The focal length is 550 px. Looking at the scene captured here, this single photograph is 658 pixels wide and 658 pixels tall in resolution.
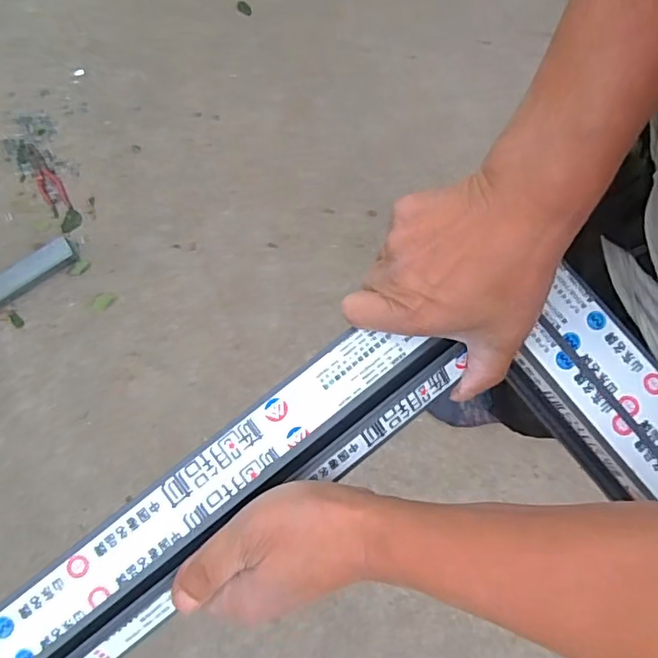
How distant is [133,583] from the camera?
33.7 cm

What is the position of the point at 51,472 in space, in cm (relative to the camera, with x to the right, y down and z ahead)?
(-61.2, 31.5, 121.2)

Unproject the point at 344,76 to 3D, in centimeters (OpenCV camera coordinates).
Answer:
(4.0, -66.6, 143.9)

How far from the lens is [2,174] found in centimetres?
135.2

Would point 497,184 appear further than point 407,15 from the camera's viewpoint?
No

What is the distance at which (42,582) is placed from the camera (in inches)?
13.25

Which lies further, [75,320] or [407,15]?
[407,15]

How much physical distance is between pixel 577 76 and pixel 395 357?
0.19 m

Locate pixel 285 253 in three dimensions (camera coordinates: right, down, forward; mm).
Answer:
(-107, -185, 1339)

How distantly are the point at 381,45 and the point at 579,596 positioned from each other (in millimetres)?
1497

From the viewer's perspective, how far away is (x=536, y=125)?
27.9 centimetres

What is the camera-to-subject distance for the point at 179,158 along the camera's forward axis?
54.09 inches

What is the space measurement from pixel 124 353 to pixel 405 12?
1.17 meters

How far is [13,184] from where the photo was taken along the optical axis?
1.35 m

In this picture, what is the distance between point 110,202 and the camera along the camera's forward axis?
4.397 feet

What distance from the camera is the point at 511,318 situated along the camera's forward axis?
0.32 metres

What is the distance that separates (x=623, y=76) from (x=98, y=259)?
1.27 meters

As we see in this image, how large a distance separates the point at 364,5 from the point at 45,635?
1.59 metres

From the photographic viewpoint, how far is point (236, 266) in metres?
1.33

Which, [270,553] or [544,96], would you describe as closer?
[544,96]

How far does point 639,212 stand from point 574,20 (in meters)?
0.14

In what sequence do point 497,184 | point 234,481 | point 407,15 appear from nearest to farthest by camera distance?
point 497,184
point 234,481
point 407,15

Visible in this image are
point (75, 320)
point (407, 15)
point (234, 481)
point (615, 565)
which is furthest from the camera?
point (407, 15)
